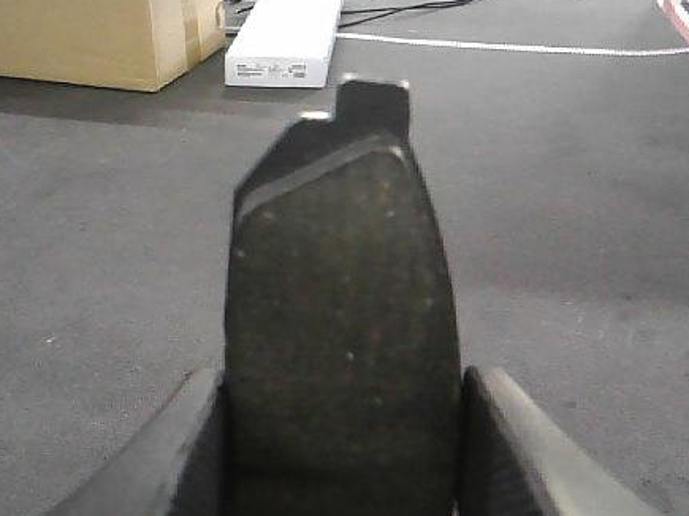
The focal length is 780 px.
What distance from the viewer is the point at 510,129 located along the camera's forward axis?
0.948 metres

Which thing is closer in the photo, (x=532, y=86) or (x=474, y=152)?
(x=474, y=152)

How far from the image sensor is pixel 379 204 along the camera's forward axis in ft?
0.371

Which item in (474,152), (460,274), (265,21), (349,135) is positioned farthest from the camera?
(265,21)

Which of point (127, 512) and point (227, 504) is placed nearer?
point (127, 512)

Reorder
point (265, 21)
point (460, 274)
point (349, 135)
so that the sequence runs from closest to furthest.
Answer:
1. point (349, 135)
2. point (460, 274)
3. point (265, 21)

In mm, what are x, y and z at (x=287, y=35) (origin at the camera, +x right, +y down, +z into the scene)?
(-83, -324, 1130)

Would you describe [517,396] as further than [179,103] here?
No

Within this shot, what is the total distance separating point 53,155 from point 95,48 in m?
0.231

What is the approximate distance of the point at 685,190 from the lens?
0.804 metres

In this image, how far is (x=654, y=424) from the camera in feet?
1.662

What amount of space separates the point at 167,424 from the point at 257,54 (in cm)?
100.4

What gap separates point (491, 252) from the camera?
69.3 cm

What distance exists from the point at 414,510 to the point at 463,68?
3.596ft

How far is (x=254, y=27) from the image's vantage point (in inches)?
45.71

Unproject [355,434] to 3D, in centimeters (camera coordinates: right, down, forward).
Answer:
(0.1, 2.3, 10.5)

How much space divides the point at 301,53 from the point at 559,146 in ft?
1.239

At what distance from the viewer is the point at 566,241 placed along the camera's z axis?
713 mm

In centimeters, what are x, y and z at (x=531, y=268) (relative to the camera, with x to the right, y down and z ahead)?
(16.0, 0.9, 67.2)

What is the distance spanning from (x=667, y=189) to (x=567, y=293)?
0.812 ft

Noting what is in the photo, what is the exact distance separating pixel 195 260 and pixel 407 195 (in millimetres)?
580

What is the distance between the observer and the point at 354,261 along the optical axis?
114mm

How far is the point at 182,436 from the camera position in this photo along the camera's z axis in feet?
0.328
